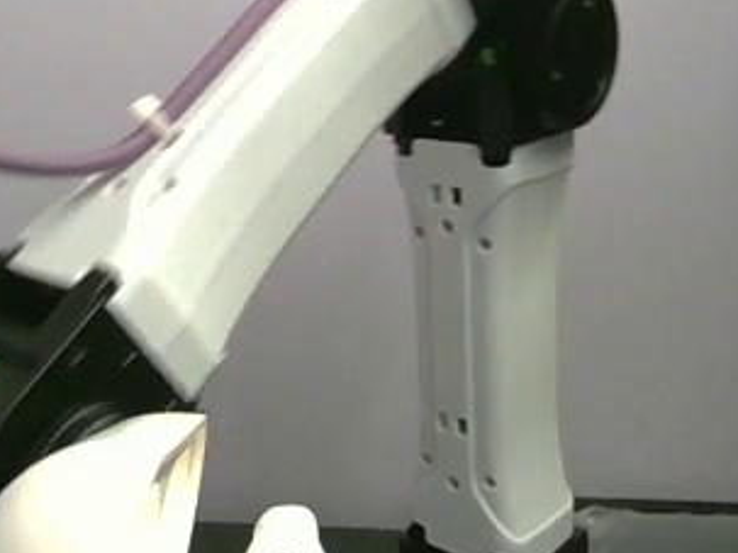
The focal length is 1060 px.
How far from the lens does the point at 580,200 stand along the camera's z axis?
809 millimetres

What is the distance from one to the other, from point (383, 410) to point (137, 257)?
56.9 cm

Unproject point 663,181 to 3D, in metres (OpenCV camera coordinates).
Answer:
(0.216, -0.072, 0.804)

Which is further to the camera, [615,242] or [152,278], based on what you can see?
[615,242]

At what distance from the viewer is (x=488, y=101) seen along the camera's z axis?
0.417 m

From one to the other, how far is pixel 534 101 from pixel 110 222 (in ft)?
0.603

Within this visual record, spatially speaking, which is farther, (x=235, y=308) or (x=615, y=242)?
(x=615, y=242)

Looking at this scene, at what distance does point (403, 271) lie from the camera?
0.821 m

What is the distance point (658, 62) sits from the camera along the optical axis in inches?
30.78

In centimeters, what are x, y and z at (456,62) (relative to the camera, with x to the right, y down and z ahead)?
(3.4, -8.5, 41.7)

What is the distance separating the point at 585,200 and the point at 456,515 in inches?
14.80

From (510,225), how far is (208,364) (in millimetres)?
170

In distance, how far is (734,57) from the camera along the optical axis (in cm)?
77.9

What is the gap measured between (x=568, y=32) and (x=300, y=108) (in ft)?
0.423

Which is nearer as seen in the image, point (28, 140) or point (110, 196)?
point (110, 196)

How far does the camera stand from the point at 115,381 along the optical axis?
0.287 m

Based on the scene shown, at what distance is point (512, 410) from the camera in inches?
18.52

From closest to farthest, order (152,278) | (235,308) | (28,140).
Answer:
(152,278), (235,308), (28,140)

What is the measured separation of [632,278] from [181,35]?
15.25 inches

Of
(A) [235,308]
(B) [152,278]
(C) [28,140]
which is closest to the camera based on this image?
(B) [152,278]

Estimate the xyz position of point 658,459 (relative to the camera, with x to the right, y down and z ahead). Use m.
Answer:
(0.222, 0.140, 0.858)

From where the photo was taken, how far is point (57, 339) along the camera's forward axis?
27.6 cm

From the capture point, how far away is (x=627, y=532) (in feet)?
2.711
